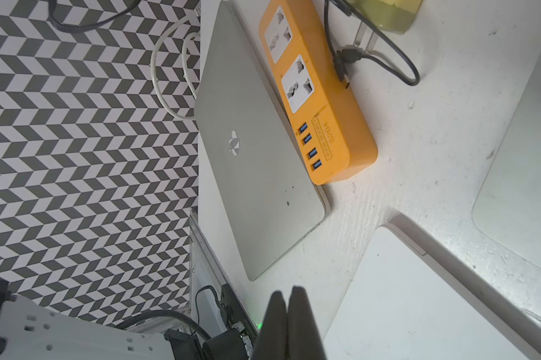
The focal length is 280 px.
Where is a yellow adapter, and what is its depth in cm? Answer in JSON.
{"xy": [337, 145], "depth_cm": 20.2}
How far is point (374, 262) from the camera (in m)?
0.201
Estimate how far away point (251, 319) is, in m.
0.388
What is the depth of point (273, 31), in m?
0.261
